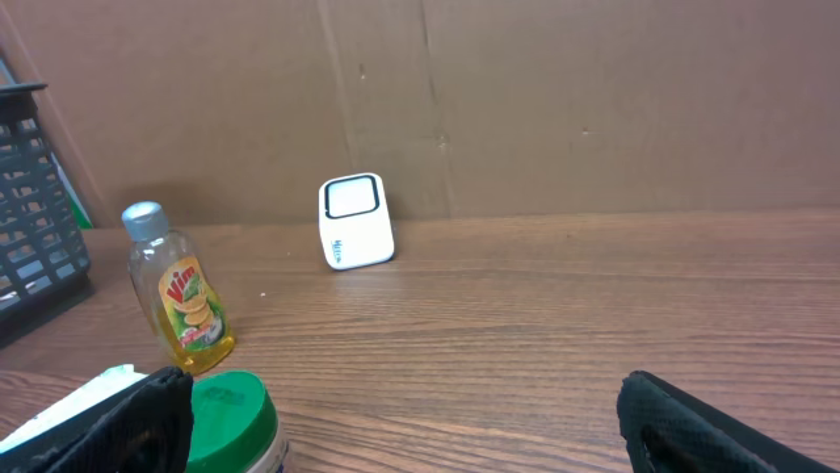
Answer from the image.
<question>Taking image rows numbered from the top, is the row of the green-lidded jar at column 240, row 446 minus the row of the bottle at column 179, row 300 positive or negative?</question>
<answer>positive</answer>
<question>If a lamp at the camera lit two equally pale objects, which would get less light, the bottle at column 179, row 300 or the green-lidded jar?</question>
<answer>the bottle</answer>
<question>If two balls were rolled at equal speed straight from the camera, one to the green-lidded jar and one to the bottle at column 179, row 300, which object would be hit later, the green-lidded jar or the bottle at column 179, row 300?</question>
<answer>the bottle</answer>
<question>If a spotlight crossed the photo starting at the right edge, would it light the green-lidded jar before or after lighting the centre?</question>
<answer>after</answer>
